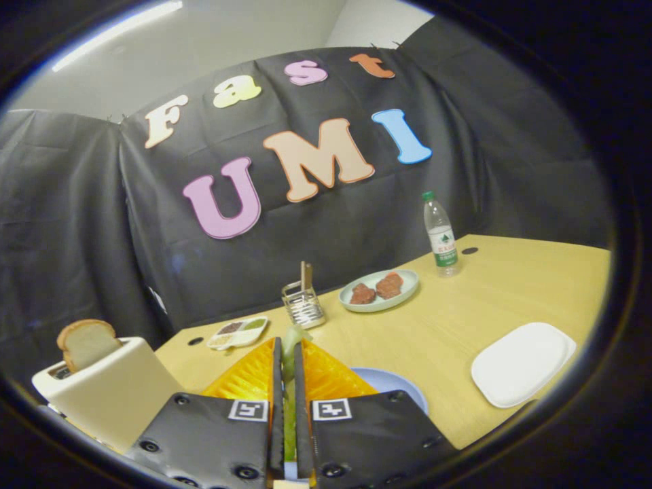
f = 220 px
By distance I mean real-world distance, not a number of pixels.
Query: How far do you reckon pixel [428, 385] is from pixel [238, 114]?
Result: Just about 1233 mm.
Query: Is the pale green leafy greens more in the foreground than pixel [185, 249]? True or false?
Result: true
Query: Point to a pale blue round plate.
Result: [401, 384]
